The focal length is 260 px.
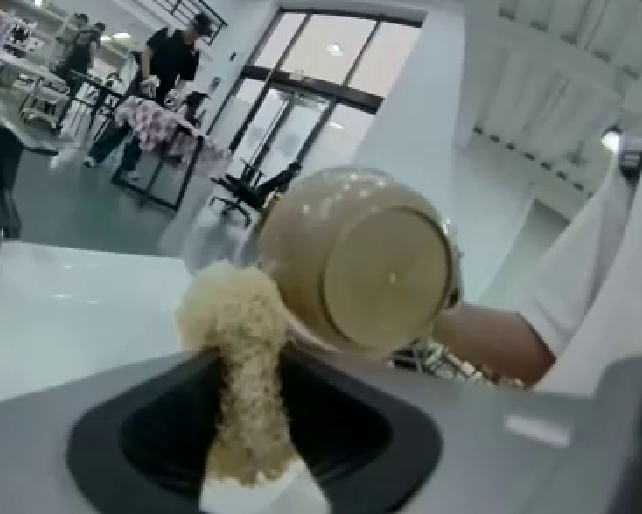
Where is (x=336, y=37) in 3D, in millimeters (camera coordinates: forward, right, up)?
(4125, 552, 4092)

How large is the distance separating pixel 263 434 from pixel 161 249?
173.4 centimetres

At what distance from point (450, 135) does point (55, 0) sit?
694.7 cm

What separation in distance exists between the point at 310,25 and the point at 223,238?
196.06 inches

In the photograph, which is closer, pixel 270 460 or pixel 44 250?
pixel 270 460

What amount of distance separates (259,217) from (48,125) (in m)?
3.123

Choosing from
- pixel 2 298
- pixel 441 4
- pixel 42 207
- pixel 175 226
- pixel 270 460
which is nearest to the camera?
pixel 270 460

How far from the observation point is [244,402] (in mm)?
100

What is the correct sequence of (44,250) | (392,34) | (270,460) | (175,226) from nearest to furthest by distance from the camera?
(270,460)
(44,250)
(175,226)
(392,34)

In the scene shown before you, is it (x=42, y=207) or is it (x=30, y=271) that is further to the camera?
(x=42, y=207)

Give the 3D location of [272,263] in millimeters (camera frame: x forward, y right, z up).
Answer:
(132, -24, -3)

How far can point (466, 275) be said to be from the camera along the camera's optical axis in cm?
337.7

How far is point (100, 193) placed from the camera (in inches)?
57.53

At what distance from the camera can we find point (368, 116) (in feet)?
13.265

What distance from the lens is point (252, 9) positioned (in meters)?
4.432

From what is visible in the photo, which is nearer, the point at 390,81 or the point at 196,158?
the point at 196,158

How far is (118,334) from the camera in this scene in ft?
0.854

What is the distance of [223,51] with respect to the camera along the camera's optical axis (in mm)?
4669

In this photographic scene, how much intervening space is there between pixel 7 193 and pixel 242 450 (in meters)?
0.291

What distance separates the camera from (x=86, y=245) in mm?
989

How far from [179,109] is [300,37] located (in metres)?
3.017

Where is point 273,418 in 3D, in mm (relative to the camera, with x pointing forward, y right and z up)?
(103, -16, -68)

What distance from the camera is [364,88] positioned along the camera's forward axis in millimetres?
4005
